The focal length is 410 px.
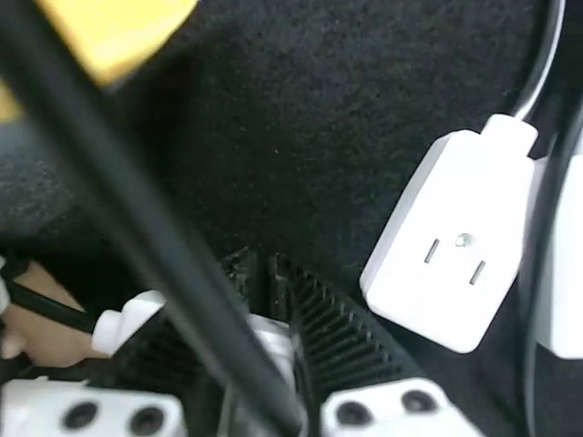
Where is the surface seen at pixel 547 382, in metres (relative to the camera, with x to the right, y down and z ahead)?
(0.079, 0.052, 0.125)

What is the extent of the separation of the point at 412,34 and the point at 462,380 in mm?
101

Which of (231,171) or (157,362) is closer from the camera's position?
(157,362)

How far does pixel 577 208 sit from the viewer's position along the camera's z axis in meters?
0.097

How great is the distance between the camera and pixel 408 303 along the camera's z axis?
10.4 cm

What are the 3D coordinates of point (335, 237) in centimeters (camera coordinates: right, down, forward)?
(1.4, 0.7, 11.9)

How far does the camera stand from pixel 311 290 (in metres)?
0.113

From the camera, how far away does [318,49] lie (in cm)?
10.8

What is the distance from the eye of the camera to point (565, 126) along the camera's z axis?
0.108 meters

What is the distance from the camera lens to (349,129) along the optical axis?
0.111 meters

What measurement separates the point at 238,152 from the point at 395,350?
0.211 feet

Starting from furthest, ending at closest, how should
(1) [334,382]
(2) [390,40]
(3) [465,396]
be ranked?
1. (3) [465,396]
2. (2) [390,40]
3. (1) [334,382]

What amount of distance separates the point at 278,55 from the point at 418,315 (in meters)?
0.076

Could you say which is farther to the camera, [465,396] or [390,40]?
[465,396]

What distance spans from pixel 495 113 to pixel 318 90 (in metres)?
0.047

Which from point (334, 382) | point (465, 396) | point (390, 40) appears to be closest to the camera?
point (334, 382)

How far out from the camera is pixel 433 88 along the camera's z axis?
10.8cm

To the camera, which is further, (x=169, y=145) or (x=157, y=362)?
(x=169, y=145)

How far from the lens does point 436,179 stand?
9.9cm

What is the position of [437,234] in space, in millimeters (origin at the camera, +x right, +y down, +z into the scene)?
(37, 5, 101)

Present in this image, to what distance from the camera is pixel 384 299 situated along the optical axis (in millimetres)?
105

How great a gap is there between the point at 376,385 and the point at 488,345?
0.199ft

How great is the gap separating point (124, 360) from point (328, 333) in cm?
4.5
